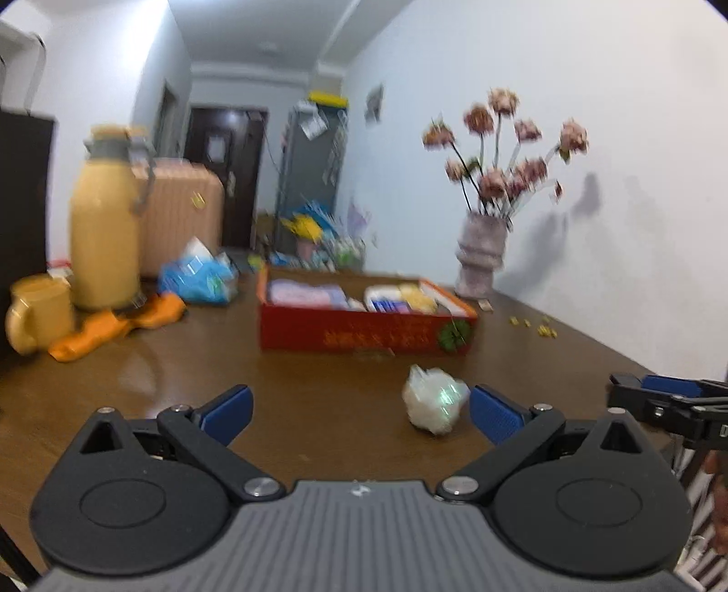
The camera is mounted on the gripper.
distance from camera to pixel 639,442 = 6.4 centimetres
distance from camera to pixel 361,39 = 251.6 centimetres
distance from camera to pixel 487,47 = 106.4 centimetres
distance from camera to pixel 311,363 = 43.5 centimetres
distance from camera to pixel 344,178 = 301.0 centimetres
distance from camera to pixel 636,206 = 59.9 centimetres
